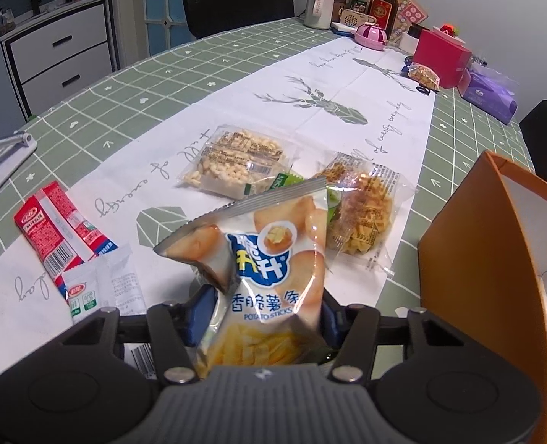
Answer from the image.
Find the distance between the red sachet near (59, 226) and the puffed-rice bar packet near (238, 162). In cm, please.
approx. 17.3 cm
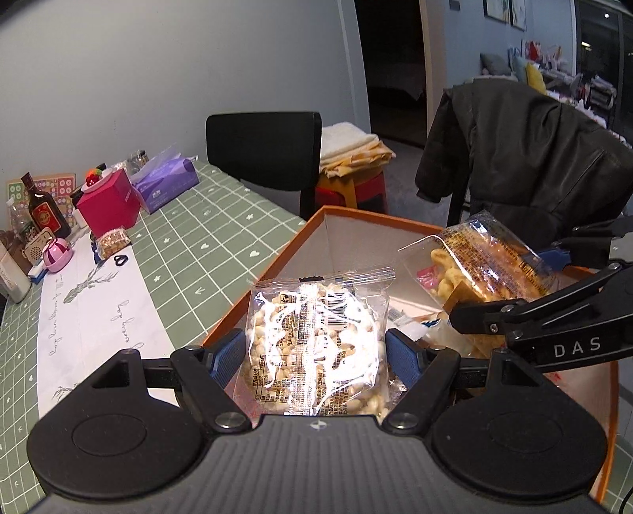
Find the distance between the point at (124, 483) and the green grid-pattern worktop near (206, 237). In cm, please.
approx. 50.0 cm
